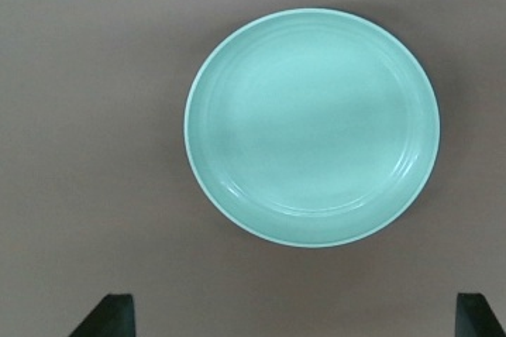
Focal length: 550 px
- claw tip to the green plate @ (313, 124) distance (meters): 0.28
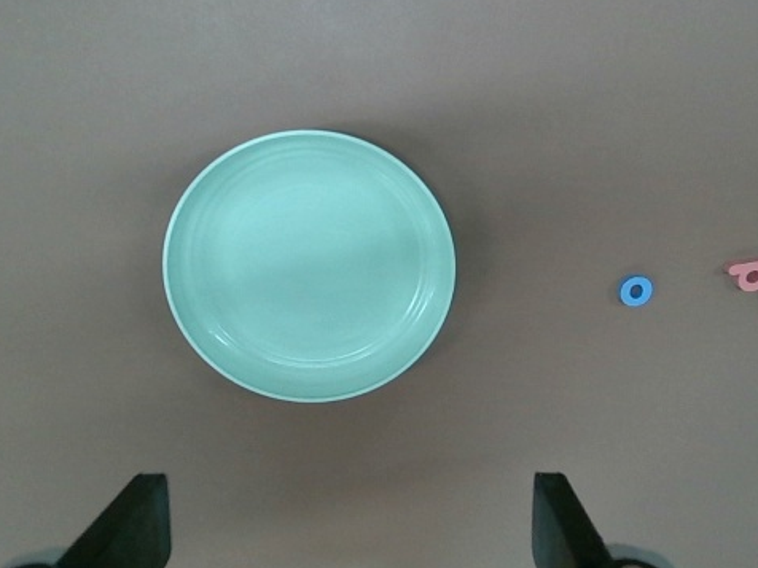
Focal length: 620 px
- claw tip to the green plate @ (311, 245) distance (meters): 0.28
